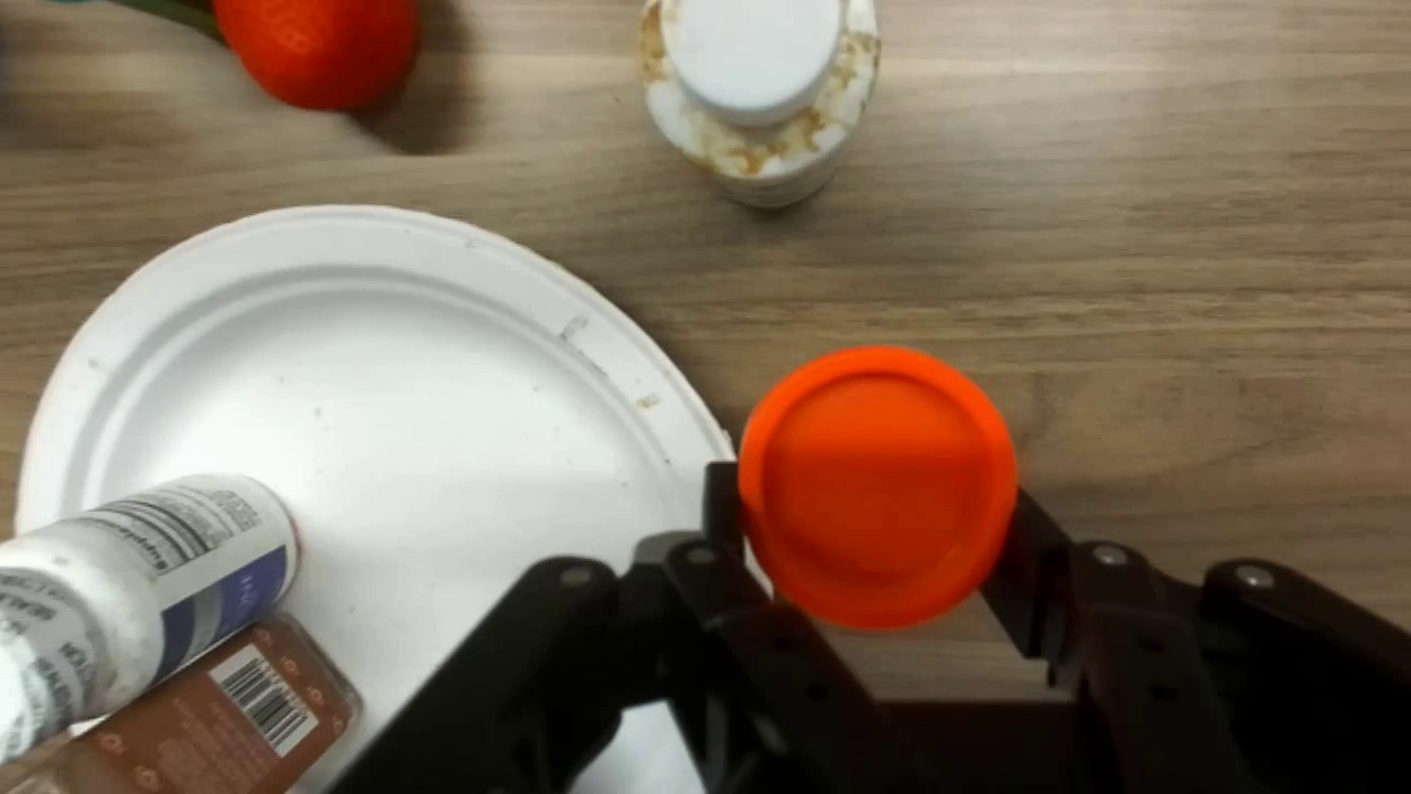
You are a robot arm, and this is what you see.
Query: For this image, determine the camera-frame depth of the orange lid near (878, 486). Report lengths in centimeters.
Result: 15.0
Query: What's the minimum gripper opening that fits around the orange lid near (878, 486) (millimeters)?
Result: 51
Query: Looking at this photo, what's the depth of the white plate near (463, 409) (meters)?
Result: 0.229
